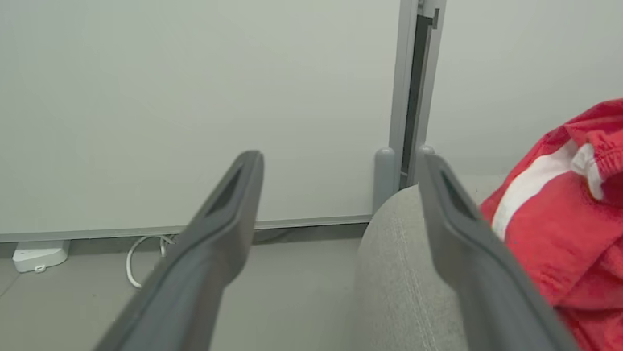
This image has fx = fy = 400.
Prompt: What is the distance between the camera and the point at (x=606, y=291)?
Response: Roughly 22.6 cm from the viewpoint.

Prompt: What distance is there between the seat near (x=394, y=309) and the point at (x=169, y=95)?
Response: Somewhere around 51.7 cm.

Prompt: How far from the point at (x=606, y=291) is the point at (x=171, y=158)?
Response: Roughly 68.0 cm in a straight line.

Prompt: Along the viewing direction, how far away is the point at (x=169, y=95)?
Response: Looks like 67.4 cm.

